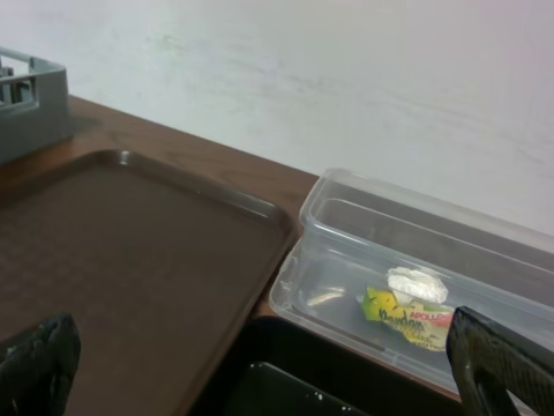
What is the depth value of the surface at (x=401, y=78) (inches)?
around 20.8 inches
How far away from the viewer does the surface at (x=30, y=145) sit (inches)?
around 18.9 inches
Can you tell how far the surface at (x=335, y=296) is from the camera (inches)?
around 14.1 inches
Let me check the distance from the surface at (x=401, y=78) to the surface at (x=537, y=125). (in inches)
around 7.2 inches
